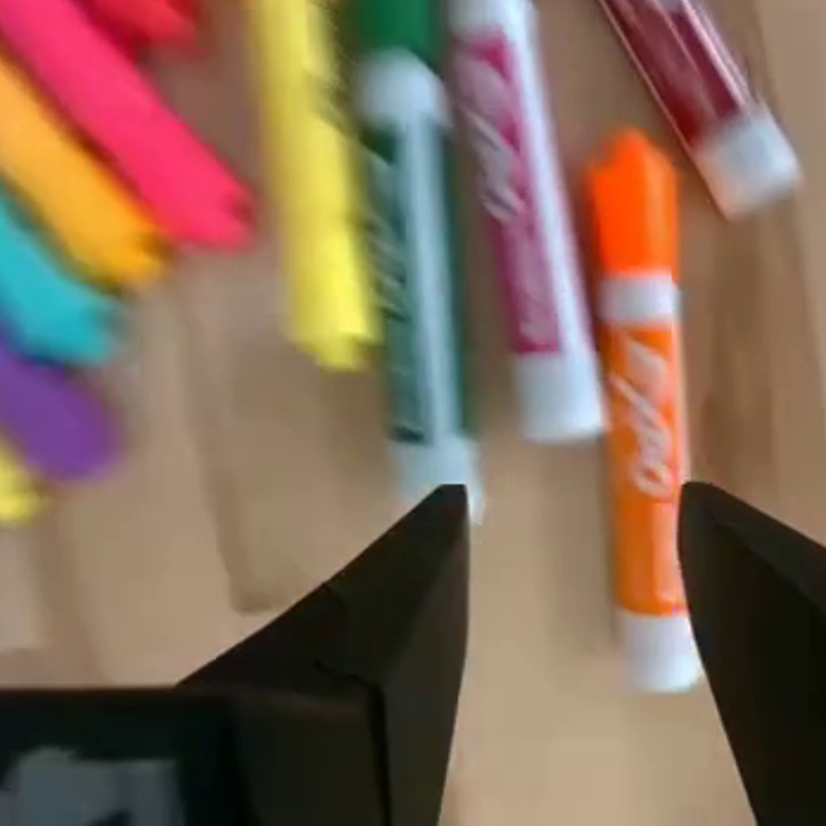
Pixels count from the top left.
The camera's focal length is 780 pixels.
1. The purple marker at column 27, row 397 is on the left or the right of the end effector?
left
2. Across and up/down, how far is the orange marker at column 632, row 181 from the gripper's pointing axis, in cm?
right 1.3 centimeters and up 4.1 centimeters
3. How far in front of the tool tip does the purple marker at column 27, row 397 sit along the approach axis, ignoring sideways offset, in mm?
44 millimeters
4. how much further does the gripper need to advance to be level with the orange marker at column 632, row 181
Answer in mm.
64 millimeters
